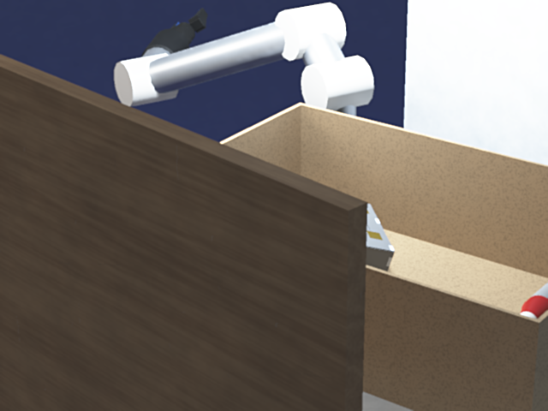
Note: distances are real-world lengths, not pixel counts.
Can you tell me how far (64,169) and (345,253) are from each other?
1.150 feet

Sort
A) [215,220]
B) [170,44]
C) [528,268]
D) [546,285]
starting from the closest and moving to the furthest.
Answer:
[215,220] → [546,285] → [528,268] → [170,44]

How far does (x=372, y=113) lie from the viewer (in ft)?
15.963

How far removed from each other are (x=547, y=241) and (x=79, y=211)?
86.9cm

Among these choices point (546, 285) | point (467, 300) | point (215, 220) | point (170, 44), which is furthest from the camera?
point (170, 44)

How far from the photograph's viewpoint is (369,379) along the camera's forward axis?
5.467ft

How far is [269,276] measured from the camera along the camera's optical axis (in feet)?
3.530

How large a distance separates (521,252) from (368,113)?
2.942 metres

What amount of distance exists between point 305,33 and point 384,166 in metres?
0.249

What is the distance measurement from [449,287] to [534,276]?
5.01 inches

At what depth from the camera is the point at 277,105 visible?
4940 mm

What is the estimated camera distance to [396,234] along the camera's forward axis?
6.787 ft

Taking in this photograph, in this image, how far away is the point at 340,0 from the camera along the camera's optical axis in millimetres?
6139

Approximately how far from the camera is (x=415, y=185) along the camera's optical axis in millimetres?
2020

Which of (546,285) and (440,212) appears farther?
(440,212)

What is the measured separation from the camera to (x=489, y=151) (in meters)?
1.924

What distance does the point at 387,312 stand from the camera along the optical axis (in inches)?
63.49

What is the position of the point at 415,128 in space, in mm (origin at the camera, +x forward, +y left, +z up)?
(2362, -243, 133)

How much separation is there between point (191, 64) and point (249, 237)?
3.913 ft

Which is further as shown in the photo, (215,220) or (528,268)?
(528,268)

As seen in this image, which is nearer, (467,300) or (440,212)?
(467,300)

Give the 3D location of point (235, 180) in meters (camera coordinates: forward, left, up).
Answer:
(1.070, 0.030, 0.020)

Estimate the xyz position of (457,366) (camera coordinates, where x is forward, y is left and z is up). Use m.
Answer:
(1.577, -0.210, -0.183)
